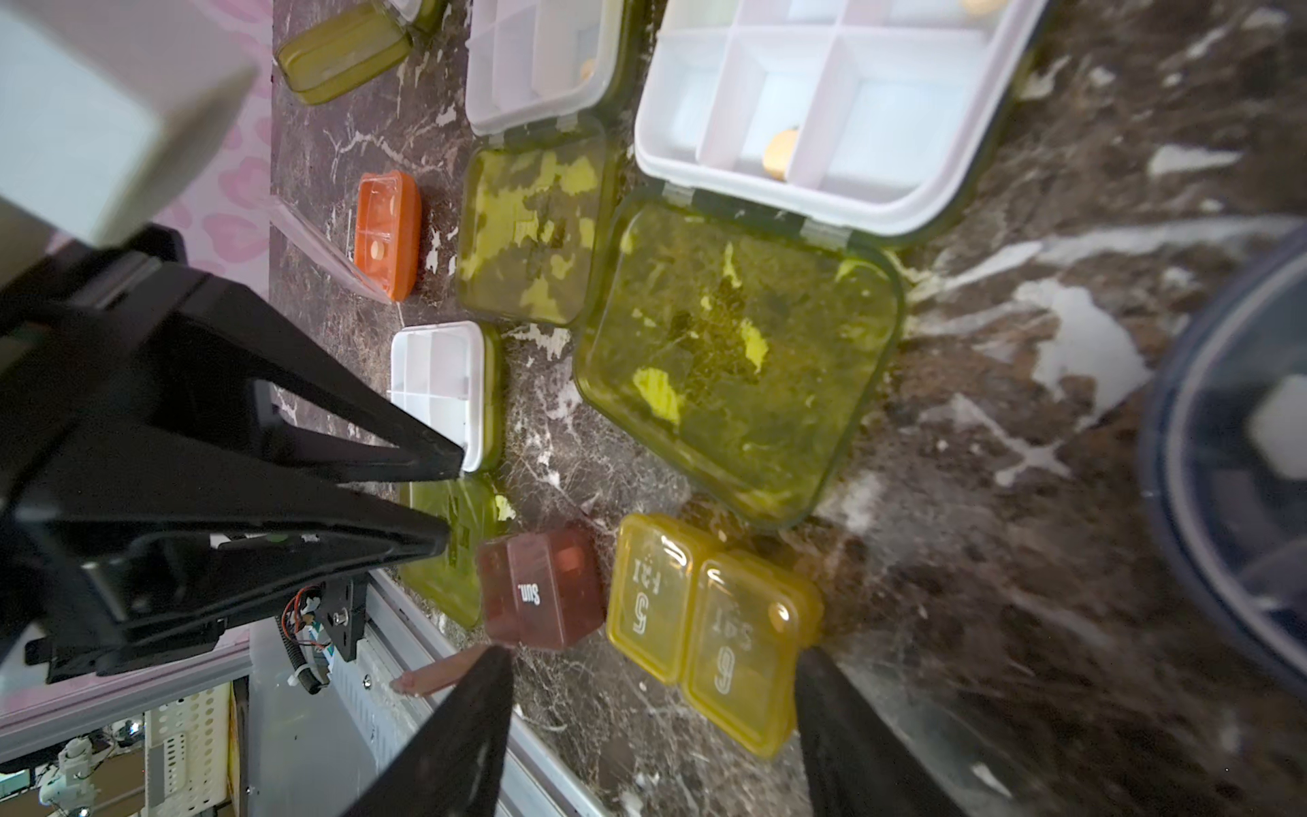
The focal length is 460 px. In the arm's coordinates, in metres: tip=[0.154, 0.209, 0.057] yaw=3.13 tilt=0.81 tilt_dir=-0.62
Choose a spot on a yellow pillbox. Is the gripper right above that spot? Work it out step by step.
Yellow pillbox: at (710, 627)
Going straight down, the gripper lands at: (722, 621)
Offset right in the image ≈ -0.004 m
Offset up in the image ≈ -0.002 m
Image right, in the arm's axes = (cos(yaw), sin(yaw)) = (cos(3.13), sin(3.13)) = (-1.000, 0.012)
Image up, in the arm's axes = (-sin(yaw), cos(yaw)) = (-0.012, -1.000)
Move = offset right × image right + offset up × image up = -0.004 × (-1.000, 0.012) + (-0.002) × (-0.012, -1.000) = (0.004, 0.002) m
New position = tip + move = (0.154, 0.209) + (0.004, 0.002) = (0.158, 0.211) m
Length of the move = √(0.004² + 0.002²) = 0.004 m
Lined up (within 0.02 m)? 0.004 < 0.02, so yes
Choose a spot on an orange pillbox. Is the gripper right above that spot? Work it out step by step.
Orange pillbox: at (385, 233)
Going straight down, the gripper lands at: (722, 621)
Offset right in the image ≈ -0.236 m
Offset up in the image ≈ 0.141 m
Image right, in the arm's axes = (cos(yaw), sin(yaw)) = (cos(3.13), sin(3.13)) = (-1.000, 0.012)
Image up, in the arm's axes = (-sin(yaw), cos(yaw)) = (-0.012, -1.000)
Move = offset right × image right + offset up × image up = -0.236 × (-1.000, 0.012) + 0.141 × (-0.012, -1.000) = (0.234, -0.144) m
New position = tip + move = (0.154, 0.209) + (0.234, -0.144) = (0.388, 0.065) m
Length of the move = √(0.234² + (-0.144)²) = 0.275 m
Lined up (within 0.02 m)? 0.275 ≥ 0.02, so no
